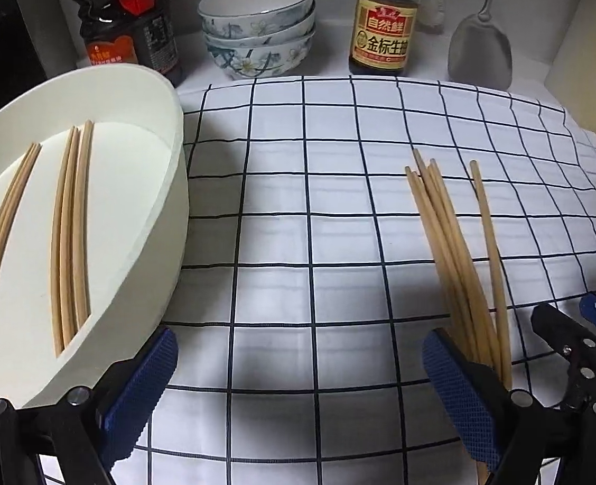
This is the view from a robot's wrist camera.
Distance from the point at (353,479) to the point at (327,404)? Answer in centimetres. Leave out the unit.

4.6

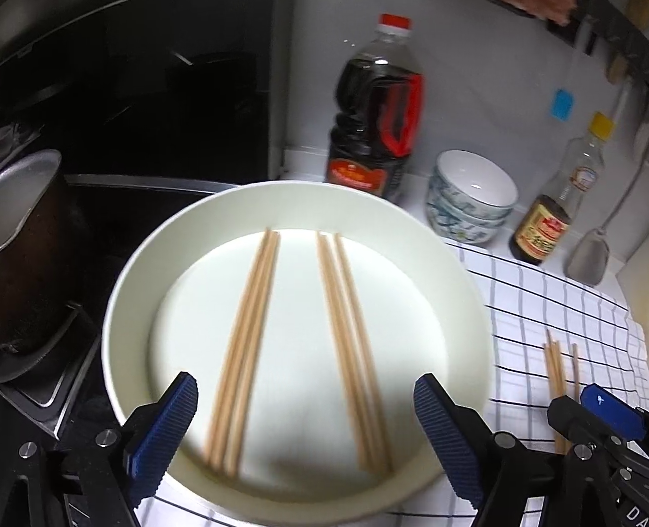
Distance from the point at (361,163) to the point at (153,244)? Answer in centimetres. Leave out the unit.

22.8

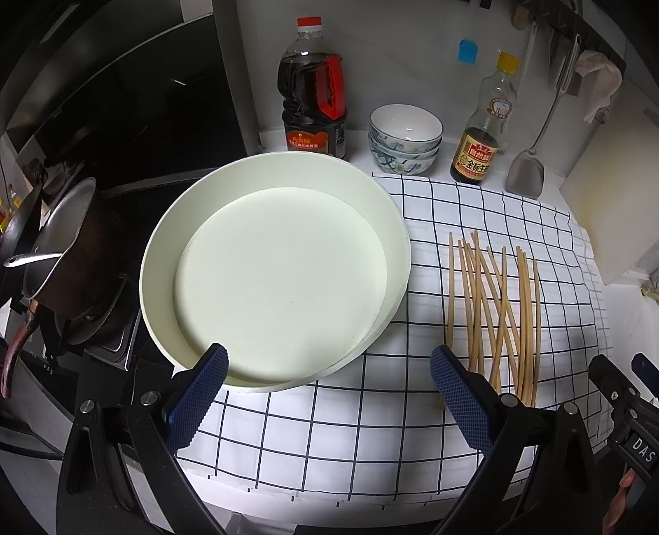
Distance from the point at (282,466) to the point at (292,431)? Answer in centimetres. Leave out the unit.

4.2

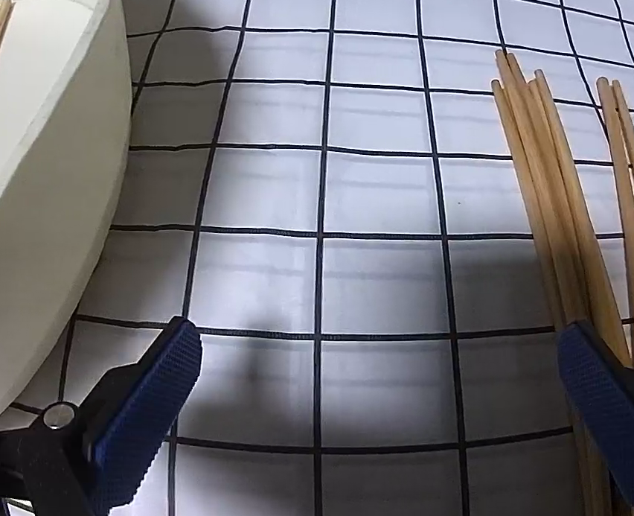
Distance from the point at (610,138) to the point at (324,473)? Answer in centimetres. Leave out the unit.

19.8

